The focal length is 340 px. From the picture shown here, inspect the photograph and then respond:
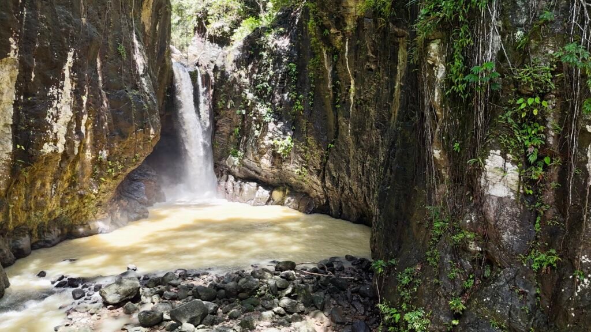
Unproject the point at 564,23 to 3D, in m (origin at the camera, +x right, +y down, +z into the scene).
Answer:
(2.69, -1.43, 3.34)

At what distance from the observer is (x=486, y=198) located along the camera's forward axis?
3.68m

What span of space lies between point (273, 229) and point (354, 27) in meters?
5.82

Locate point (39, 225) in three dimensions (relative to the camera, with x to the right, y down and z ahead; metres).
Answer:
(-5.61, 1.31, 7.35)

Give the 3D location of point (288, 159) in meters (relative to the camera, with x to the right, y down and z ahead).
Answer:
(-0.25, -0.23, 11.74)

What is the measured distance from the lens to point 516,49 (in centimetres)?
356

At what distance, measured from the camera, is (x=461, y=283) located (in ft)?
12.2

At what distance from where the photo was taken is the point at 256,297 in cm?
529

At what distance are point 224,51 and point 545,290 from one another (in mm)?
13034

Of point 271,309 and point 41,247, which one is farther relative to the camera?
point 41,247

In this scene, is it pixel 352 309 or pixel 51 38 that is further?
pixel 51 38

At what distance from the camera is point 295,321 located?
476 cm

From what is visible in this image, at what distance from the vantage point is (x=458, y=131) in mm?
3955

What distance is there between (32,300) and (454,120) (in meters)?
6.75

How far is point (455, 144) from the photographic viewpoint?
3938 millimetres

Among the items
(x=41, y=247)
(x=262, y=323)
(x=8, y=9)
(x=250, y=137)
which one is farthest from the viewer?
(x=250, y=137)

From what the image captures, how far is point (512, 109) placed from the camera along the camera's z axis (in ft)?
11.6

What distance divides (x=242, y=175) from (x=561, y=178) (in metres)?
10.7

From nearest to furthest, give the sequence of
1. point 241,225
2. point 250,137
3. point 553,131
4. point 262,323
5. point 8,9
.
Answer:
point 553,131, point 262,323, point 8,9, point 241,225, point 250,137

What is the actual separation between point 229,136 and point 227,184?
1911 millimetres

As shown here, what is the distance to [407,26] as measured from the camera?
5609 millimetres

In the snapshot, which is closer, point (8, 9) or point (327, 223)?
point (8, 9)

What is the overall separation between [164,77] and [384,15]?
8283mm
